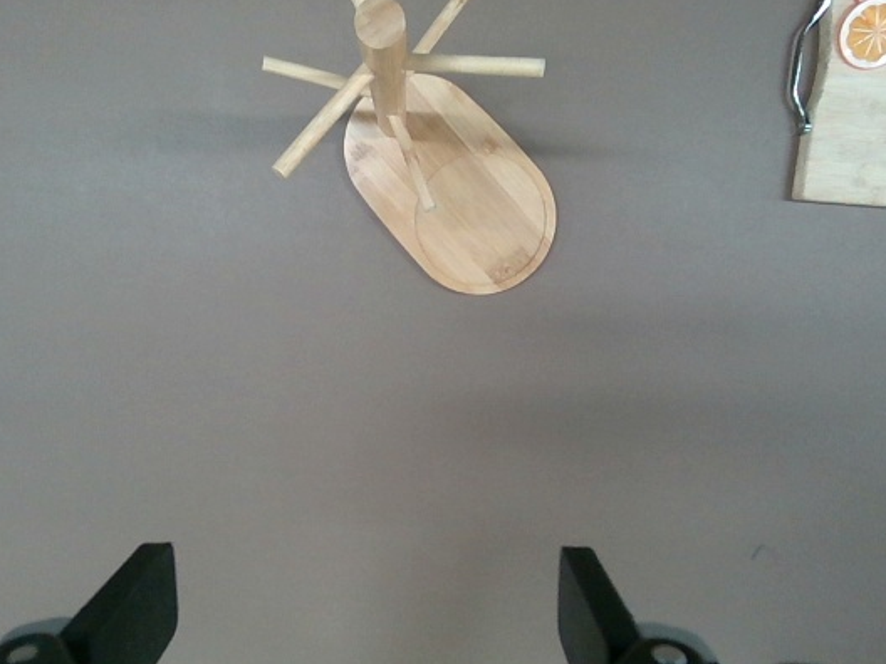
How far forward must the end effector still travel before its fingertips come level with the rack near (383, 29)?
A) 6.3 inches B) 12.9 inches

A

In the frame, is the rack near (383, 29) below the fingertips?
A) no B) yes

A

